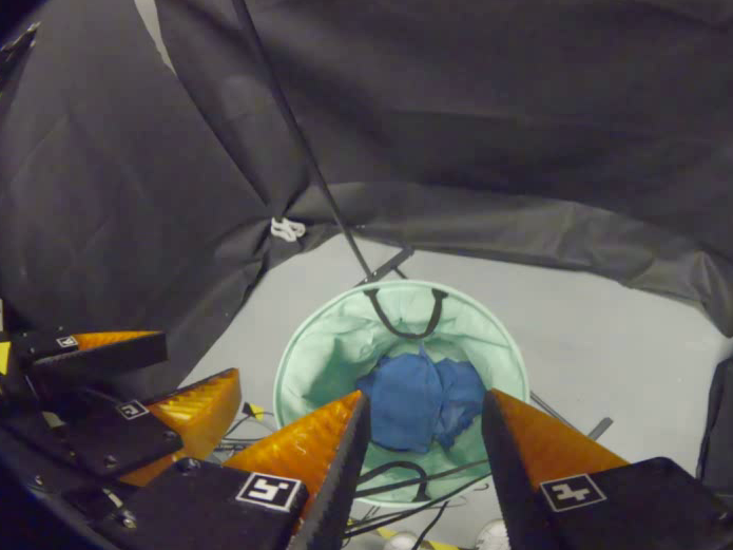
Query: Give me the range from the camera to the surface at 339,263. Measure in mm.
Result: 1140mm
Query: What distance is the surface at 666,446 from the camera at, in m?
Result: 0.471m
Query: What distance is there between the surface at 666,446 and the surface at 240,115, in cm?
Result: 138.9cm
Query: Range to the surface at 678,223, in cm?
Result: 55.4cm
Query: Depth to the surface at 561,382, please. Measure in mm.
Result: 688mm
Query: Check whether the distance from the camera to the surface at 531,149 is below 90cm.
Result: yes
